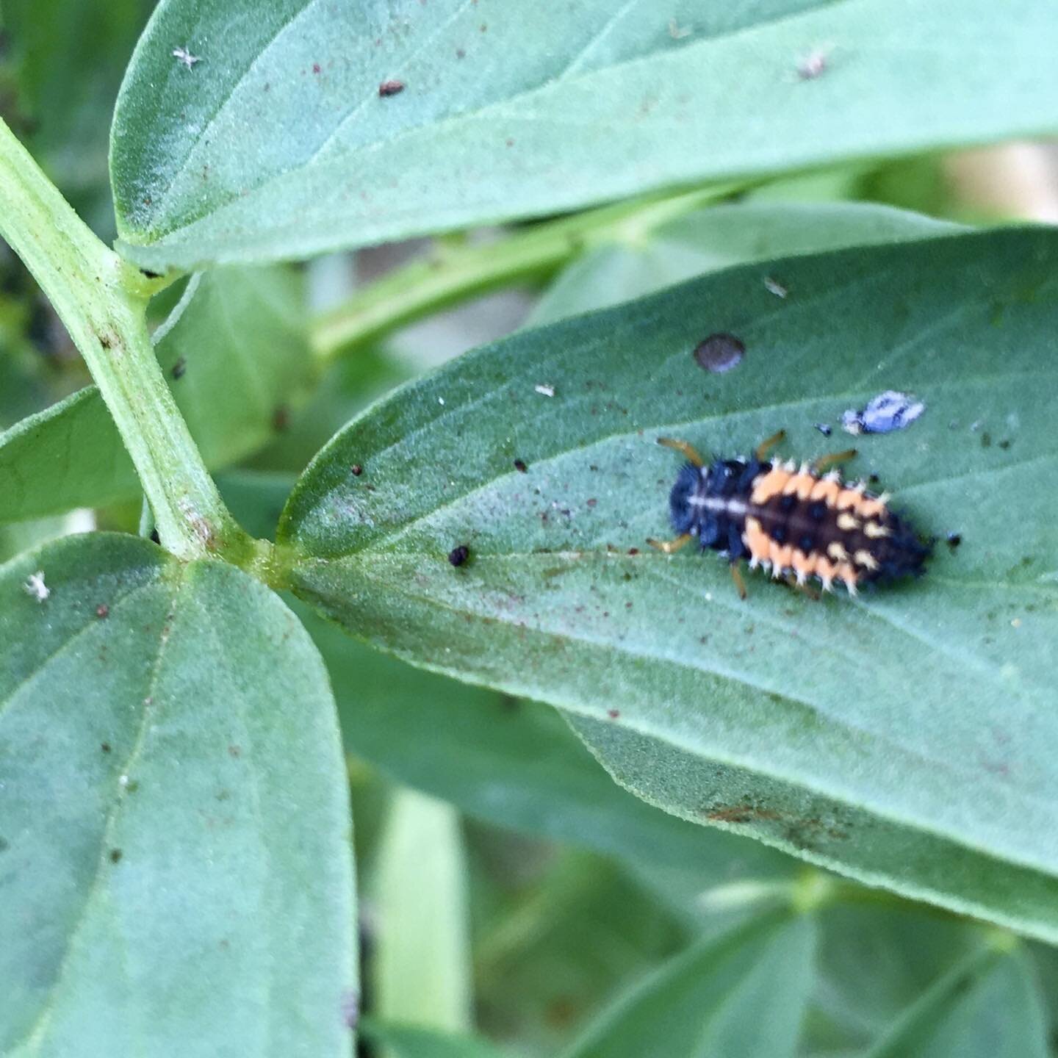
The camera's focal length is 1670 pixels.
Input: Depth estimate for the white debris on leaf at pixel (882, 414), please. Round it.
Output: About 0.06m
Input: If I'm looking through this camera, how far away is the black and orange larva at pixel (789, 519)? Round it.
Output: About 0.07m
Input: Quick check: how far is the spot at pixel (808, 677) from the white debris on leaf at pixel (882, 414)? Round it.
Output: About 0.01m
